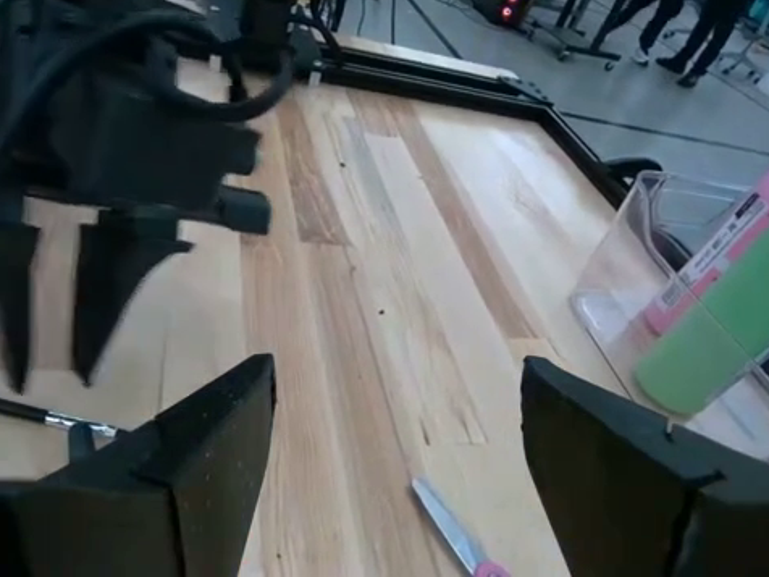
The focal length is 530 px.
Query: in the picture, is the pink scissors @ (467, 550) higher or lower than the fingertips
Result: lower
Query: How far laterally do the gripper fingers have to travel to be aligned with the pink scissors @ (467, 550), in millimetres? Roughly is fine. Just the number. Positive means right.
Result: 46
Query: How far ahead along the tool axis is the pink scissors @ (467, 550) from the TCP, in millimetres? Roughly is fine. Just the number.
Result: 89
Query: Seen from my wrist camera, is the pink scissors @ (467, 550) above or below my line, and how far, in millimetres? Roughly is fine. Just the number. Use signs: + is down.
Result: 143
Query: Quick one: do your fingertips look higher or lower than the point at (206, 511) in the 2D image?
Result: higher
